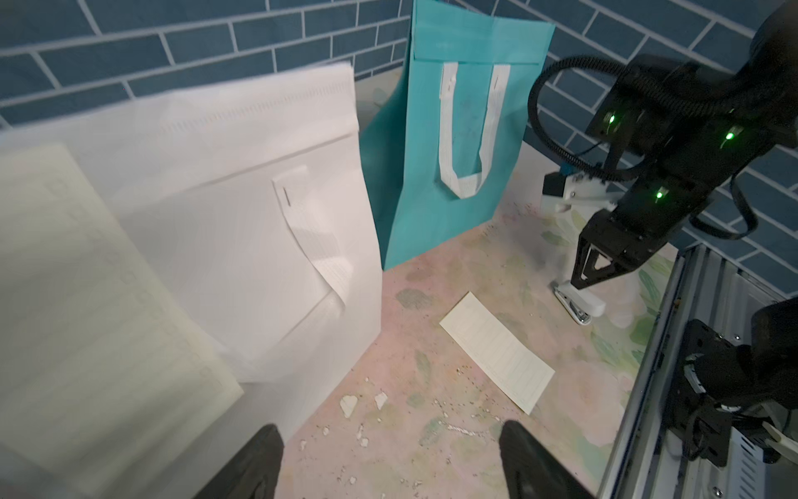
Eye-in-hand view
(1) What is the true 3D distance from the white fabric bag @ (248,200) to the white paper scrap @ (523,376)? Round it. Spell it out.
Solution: thirty-five centimetres
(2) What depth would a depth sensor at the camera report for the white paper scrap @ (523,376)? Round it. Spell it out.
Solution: thirty-five centimetres
